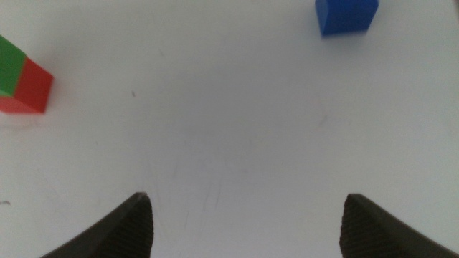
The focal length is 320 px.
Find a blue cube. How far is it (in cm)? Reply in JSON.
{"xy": [346, 16], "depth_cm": 34.0}
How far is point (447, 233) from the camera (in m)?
0.296
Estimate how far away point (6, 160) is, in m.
0.368
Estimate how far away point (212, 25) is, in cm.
39.1
